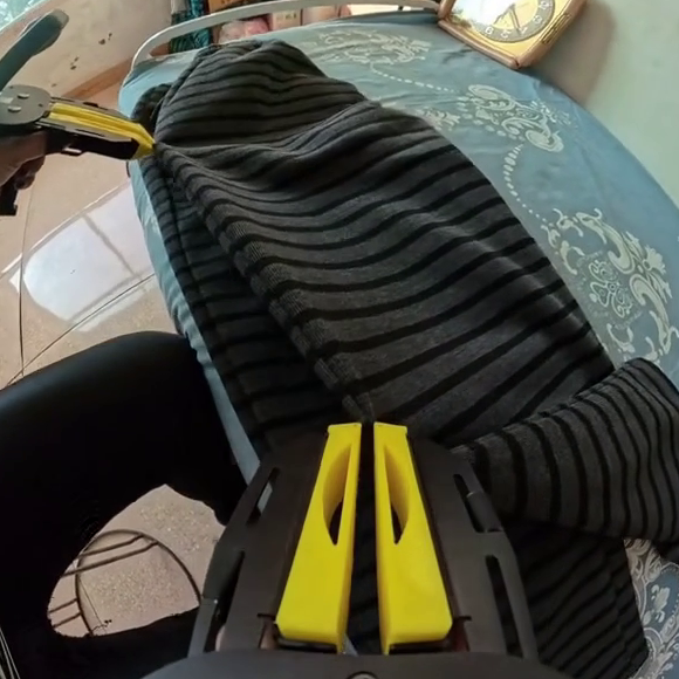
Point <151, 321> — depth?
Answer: About 37.9 inches.
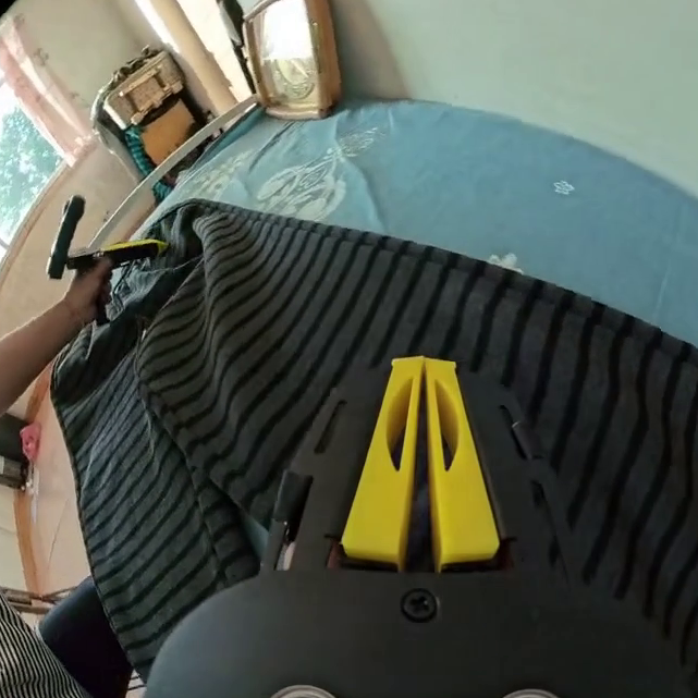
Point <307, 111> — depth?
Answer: About 26.2 inches.
